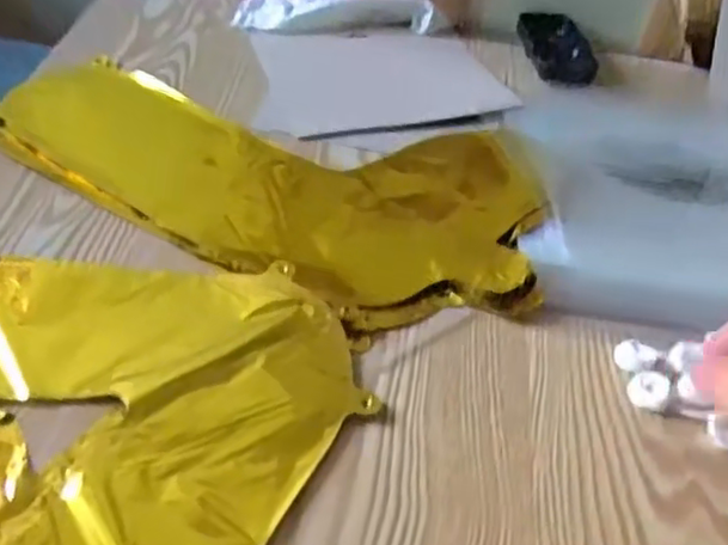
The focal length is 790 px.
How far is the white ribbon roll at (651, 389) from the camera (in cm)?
43.5
